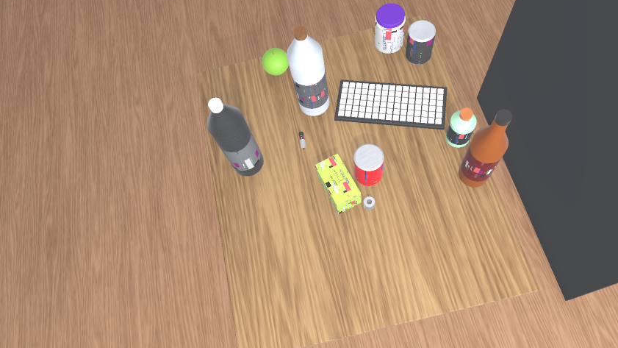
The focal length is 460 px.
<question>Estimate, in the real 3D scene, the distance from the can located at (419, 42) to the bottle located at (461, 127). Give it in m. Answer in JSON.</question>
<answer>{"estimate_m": 0.3}</answer>
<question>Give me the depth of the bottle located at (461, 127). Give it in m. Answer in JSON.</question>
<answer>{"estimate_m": 1.2}</answer>
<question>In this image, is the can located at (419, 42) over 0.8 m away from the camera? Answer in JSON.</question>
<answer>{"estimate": true}</answer>
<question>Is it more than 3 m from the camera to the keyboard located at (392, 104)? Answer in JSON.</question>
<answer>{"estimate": false}</answer>
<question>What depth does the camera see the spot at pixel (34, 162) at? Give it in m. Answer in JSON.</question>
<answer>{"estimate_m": 2.1}</answer>
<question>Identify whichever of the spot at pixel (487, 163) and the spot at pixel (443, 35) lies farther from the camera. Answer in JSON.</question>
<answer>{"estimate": "spot at pixel (443, 35)"}</answer>
